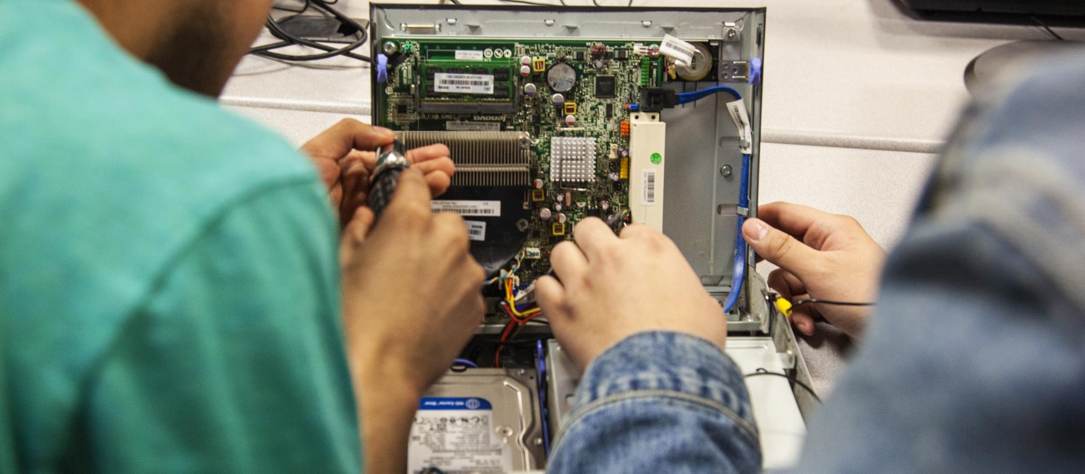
measured depth of the computer motherboard @ x=523, y=134:
27.9 inches
object width the computer motherboard @ x=523, y=134:
7.7 inches
